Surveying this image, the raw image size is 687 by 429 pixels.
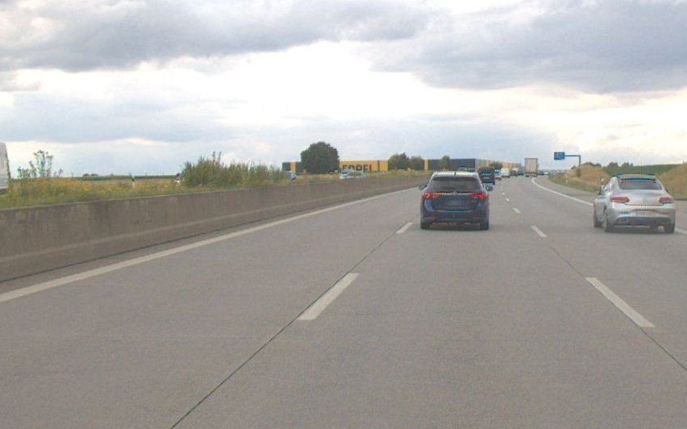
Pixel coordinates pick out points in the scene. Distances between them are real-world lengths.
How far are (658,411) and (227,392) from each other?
294 centimetres

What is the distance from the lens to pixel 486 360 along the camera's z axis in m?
10.8

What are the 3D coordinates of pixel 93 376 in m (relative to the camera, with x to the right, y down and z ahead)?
(-1.83, 1.14, 9.97)

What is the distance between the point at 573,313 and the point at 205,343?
14.3 feet

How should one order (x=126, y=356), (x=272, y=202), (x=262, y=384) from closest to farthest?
(x=262, y=384)
(x=126, y=356)
(x=272, y=202)

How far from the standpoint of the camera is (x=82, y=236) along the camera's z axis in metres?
21.5

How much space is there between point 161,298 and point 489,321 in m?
4.41

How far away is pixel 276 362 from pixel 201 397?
1635 millimetres

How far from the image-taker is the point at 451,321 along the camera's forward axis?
13.6 meters

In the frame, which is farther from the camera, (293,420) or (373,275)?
(373,275)

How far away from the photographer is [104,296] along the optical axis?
53.2ft

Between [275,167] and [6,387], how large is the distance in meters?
33.9

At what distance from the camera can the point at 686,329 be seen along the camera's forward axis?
12657 mm

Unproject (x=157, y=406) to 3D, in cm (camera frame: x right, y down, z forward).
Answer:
(-119, 118, 869)

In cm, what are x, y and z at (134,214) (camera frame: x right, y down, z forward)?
(-383, -1, 2474)

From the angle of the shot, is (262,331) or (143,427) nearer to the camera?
(143,427)

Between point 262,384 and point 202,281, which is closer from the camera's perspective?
point 262,384

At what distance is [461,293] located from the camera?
1646 cm

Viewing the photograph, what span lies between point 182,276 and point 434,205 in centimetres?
1326

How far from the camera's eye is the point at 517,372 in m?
10.0

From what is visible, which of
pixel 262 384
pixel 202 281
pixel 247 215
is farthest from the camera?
pixel 247 215

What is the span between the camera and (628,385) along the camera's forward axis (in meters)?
9.49

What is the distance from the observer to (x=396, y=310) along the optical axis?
47.7 ft
